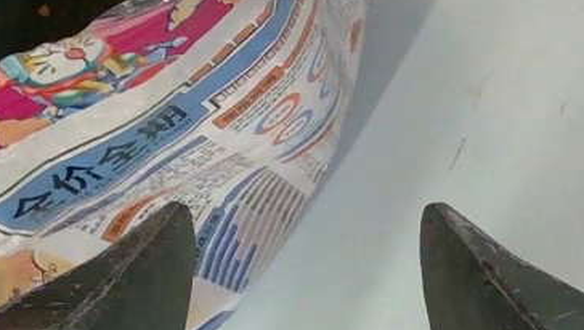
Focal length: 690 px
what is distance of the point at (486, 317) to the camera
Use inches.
The point at (486, 317) sits about 3.7 in away.

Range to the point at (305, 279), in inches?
It's about 18.9 in away.

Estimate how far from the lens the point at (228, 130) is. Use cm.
I'd say 25.7 cm.

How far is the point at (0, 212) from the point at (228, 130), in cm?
It comes to 8.2 cm.

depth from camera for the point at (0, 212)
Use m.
Close to 0.222 m.

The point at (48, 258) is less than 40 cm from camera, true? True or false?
true

